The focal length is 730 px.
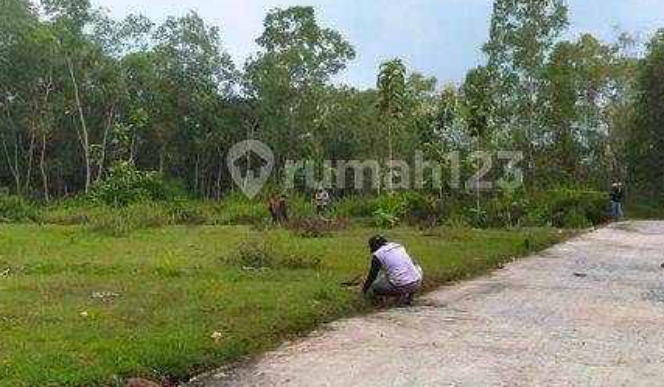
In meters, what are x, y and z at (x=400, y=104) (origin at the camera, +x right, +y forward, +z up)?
(2.21, 23.41, 2.86)

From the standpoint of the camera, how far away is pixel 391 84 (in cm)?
2289

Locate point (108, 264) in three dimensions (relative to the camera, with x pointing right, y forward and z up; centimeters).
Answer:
(-347, 1164, -111)

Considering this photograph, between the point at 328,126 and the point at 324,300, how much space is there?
105 feet

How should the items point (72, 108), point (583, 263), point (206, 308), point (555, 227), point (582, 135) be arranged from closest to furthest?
point (206, 308)
point (583, 263)
point (555, 227)
point (582, 135)
point (72, 108)

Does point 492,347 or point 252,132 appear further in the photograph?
point 252,132

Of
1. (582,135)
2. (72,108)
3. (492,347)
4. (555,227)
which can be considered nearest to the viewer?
(492,347)

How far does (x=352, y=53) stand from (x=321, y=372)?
3404 cm

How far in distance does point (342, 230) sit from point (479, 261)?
7.64 m

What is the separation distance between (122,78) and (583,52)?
25.4m

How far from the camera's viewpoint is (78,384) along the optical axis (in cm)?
507

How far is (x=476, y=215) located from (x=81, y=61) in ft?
87.1

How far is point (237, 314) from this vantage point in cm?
759

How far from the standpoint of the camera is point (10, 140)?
4453 centimetres

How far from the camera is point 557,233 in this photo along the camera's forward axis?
62.4 feet

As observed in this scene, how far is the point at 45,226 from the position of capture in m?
24.1

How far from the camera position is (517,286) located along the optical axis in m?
10.4

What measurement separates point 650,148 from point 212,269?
27847 mm

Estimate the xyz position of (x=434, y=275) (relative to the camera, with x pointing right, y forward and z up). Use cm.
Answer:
(154, 1090, -123)

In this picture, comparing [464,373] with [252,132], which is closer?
[464,373]

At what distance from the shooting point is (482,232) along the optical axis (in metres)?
19.2

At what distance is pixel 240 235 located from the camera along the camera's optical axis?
1819cm

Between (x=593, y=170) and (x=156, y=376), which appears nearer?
(x=156, y=376)
